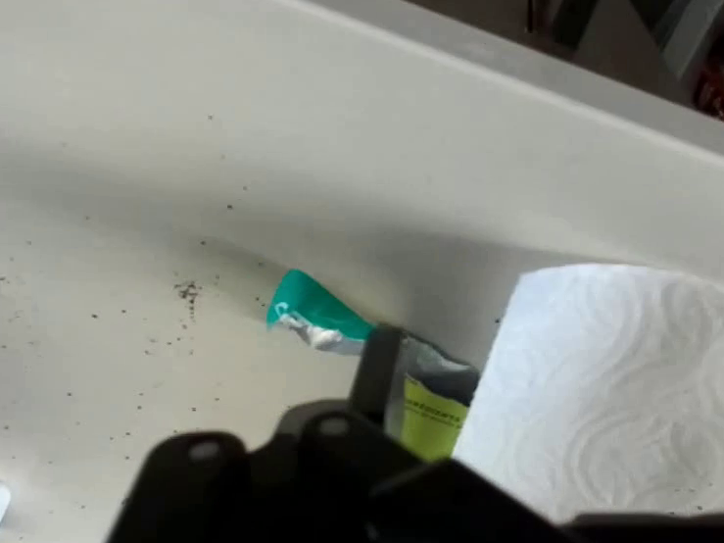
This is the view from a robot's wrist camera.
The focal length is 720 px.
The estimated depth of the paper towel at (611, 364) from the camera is 23.5 centimeters.
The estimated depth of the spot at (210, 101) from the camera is 21.5 centimeters.
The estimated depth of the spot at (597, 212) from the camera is 20.7 centimeters.
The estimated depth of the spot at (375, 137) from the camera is 20.9 centimeters.
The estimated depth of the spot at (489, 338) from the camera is 23.8 centimeters.
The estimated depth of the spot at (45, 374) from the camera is 28.6 centimeters.
